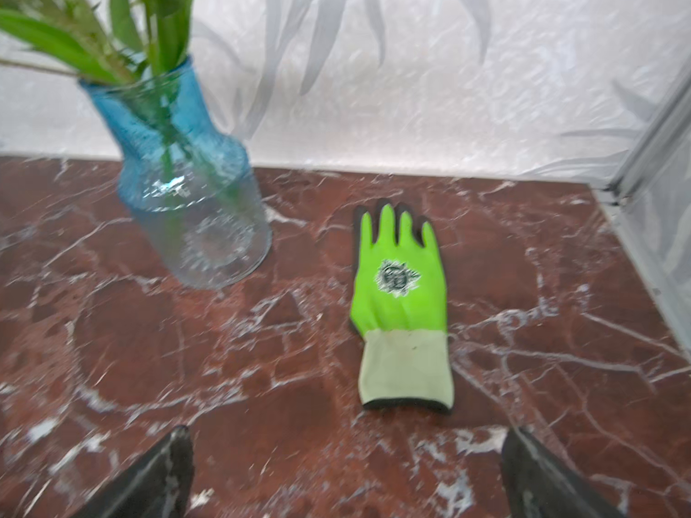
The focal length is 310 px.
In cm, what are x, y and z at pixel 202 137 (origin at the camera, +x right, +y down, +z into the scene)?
(-12.7, -10.1, 27.6)

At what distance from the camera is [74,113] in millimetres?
515

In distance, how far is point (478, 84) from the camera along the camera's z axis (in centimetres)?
41.0

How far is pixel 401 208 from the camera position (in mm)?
385

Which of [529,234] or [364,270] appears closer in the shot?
[364,270]

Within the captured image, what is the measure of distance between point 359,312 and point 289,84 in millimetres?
325

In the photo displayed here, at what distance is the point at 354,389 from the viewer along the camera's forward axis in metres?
0.276

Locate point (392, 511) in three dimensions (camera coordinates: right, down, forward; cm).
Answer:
(3.4, 17.0, 22.2)

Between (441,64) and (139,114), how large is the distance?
35.1 centimetres

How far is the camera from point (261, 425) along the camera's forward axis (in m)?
0.259

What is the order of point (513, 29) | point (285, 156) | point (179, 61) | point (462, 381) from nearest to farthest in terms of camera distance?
point (179, 61) < point (462, 381) < point (513, 29) < point (285, 156)

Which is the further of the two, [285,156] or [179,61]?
[285,156]

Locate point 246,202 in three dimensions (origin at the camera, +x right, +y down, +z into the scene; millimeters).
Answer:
(-101, -54, 318)

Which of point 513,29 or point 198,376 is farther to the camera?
point 513,29

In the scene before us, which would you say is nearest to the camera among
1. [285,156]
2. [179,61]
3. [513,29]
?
[179,61]

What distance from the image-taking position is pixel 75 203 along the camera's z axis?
45.1 cm

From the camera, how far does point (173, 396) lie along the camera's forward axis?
276 millimetres

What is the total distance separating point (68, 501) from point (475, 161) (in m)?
0.572

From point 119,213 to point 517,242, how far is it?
530 mm

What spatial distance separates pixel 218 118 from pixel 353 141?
21.4 cm

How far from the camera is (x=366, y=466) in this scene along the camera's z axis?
0.784 ft

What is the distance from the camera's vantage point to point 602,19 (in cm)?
35.1

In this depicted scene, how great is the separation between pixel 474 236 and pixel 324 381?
245mm
